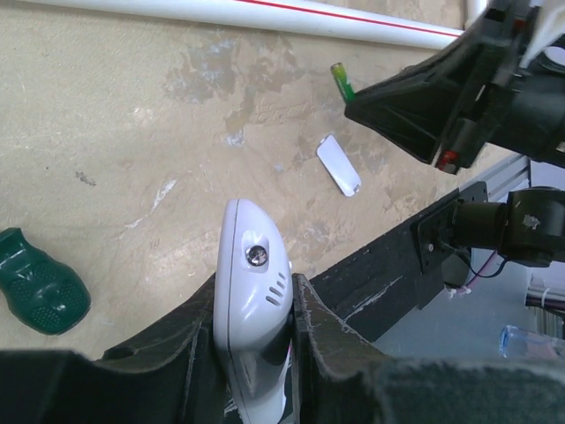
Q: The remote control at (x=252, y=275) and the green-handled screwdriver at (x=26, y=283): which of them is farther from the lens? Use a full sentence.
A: Of the two, the remote control at (x=252, y=275) and the green-handled screwdriver at (x=26, y=283), the farther is the green-handled screwdriver.
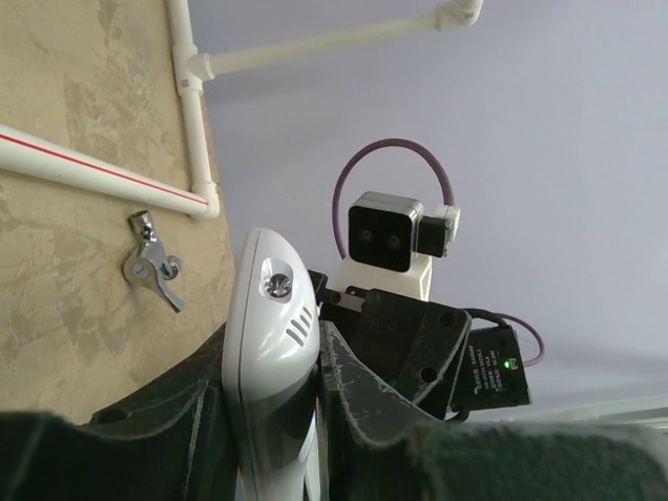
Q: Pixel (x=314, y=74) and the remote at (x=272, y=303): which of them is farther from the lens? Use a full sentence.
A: Of the two, pixel (x=314, y=74) and the remote at (x=272, y=303), the farther is pixel (x=314, y=74).
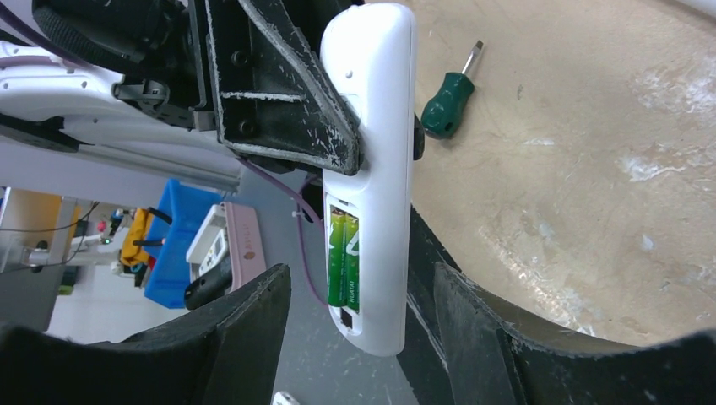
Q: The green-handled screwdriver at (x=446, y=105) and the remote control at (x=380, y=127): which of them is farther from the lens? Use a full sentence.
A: Of the two, the green-handled screwdriver at (x=446, y=105) and the remote control at (x=380, y=127), the farther is the green-handled screwdriver.
